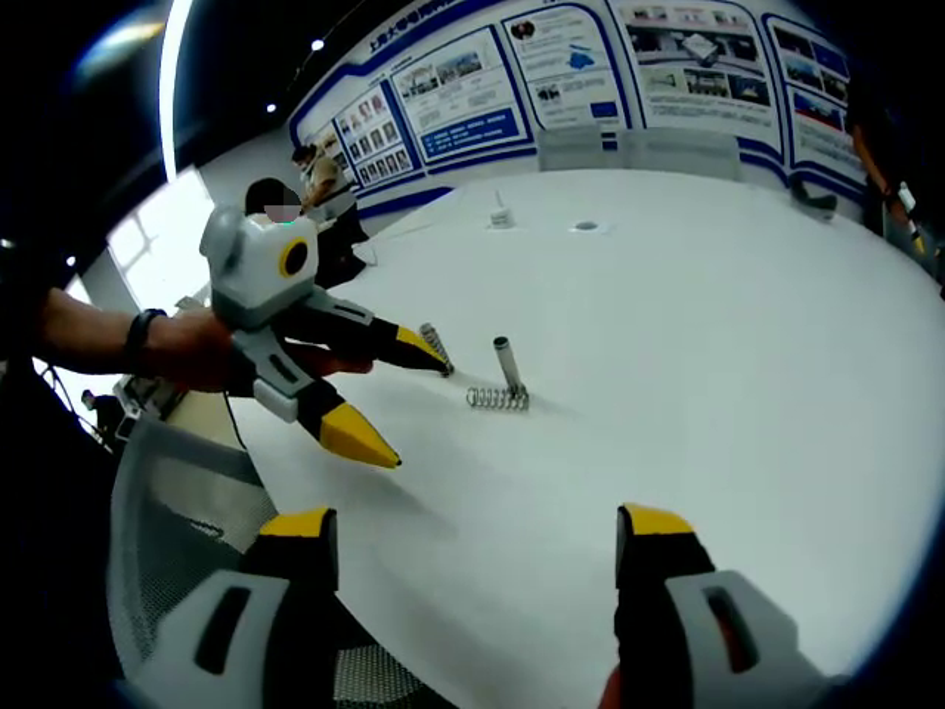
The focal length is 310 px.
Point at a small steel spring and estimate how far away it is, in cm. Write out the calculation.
Position in the image: (504, 399)
Opposite edges: (466, 396), (528, 401)
Span in the image = √((528 - 466)² + (401 - 396)²) = 62 px
Physical span ≈ 5.5 cm
Depth = focal length · physical span / span in the image = 310 · 5.5 / 62 = 27.5 cm
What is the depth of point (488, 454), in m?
0.227
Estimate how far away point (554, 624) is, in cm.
12.6
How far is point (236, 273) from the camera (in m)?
0.138
